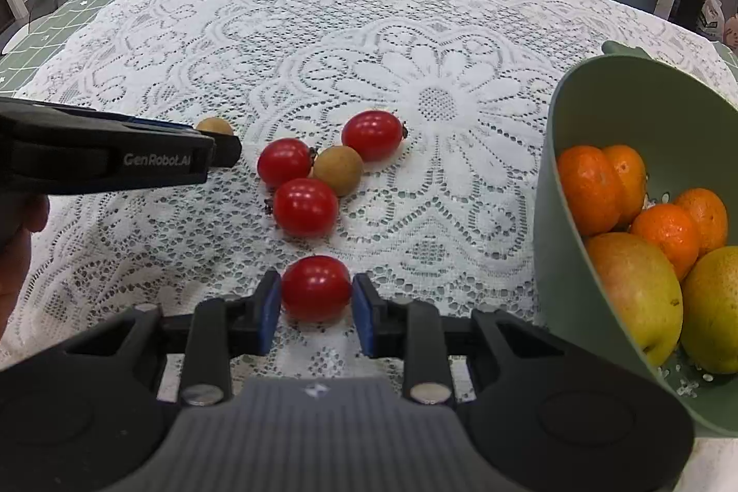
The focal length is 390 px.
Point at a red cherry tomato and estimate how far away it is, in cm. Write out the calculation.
Pixel: (316, 282)
Opposite edges: (316, 255), (316, 321)
Apparent size = 321 - 255 = 66 px
Actual size ≈ 2.6 cm
Distance = focal length * actual size / apparent size = 390 * 2.6 / 66 = 15.4 cm
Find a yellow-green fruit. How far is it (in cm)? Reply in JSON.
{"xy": [635, 272], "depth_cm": 10.7}
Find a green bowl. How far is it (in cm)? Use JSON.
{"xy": [644, 104], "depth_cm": 16.1}
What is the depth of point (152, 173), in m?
0.126
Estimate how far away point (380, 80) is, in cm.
27.4
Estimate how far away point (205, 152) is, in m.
0.149
